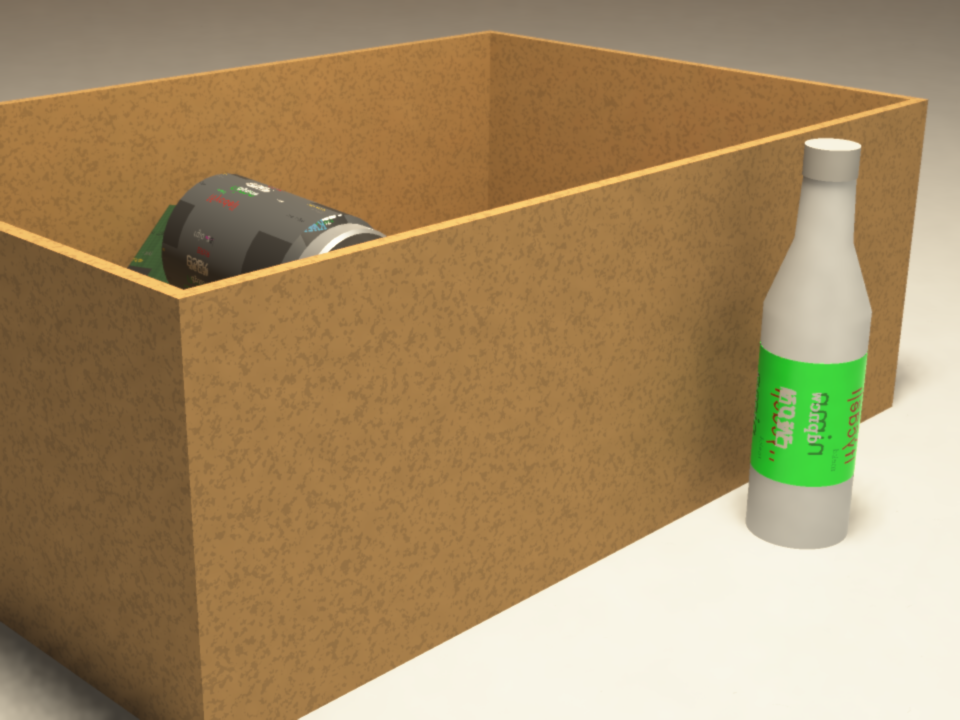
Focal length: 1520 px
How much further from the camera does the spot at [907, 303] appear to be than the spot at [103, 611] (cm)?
The gap is 59.3 cm.
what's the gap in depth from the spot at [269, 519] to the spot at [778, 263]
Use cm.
It's 25.5 cm farther away.
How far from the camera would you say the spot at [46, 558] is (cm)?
73.8 cm.
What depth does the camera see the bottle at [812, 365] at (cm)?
It's about 84.0 cm away.
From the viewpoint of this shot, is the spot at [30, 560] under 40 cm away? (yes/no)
no
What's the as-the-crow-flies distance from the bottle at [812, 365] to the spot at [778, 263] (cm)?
~10.3 cm
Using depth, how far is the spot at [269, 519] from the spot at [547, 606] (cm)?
It's about 20.5 cm.
